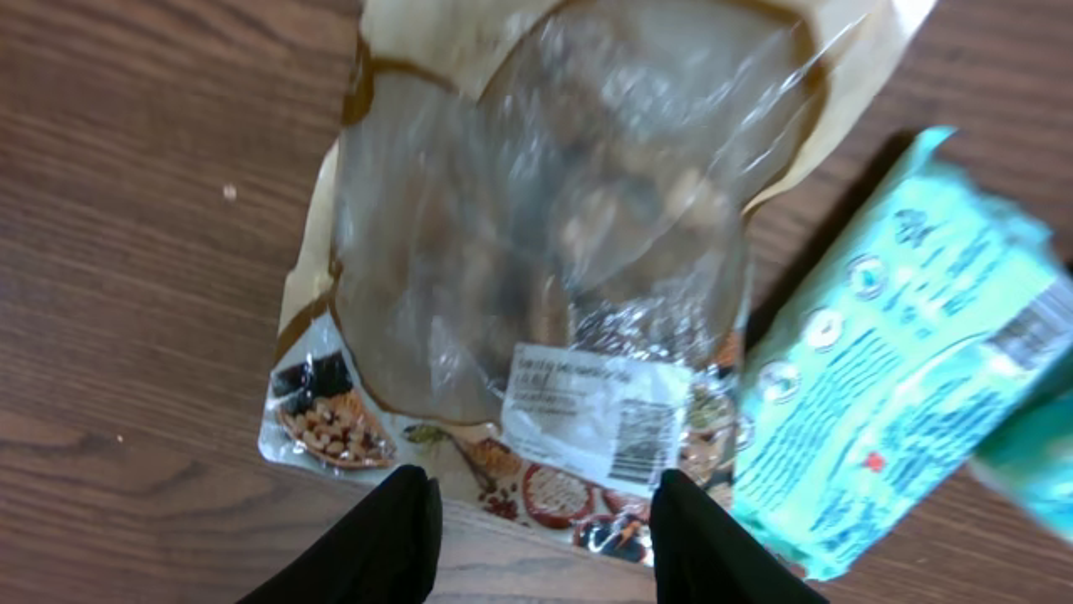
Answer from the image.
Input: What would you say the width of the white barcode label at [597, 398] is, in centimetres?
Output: Looks like 2.9 centimetres.
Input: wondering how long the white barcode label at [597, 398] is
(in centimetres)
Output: 4.2 centimetres, roughly.
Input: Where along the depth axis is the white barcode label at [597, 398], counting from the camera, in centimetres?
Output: Looks like 12.6 centimetres.
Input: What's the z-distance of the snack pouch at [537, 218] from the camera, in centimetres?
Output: 12.5 centimetres.
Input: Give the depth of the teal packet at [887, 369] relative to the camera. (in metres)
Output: Its depth is about 0.156 metres.
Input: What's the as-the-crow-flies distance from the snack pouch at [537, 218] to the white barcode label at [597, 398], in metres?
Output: It comes to 0.044 metres.
